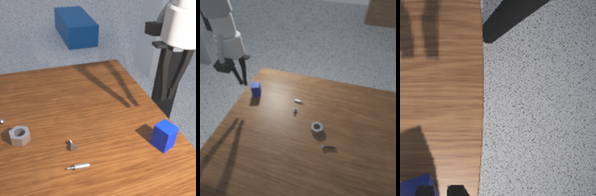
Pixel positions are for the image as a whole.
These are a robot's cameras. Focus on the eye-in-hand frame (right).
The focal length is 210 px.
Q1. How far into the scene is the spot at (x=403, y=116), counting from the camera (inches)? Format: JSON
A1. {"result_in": 7.3}

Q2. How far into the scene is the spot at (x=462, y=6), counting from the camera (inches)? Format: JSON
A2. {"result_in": 7.9}

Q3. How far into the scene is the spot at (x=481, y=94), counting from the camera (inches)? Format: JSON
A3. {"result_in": 8.2}

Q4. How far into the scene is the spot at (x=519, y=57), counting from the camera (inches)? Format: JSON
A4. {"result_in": 40.2}

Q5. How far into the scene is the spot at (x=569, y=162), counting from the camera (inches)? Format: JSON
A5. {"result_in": 45.1}

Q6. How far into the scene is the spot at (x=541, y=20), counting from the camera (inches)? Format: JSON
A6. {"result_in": 41.8}

